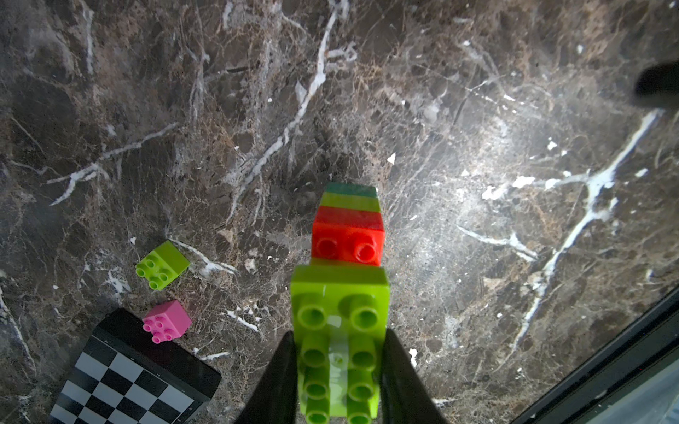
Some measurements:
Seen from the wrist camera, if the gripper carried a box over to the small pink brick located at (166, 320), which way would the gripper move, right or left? left
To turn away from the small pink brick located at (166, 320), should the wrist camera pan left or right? right
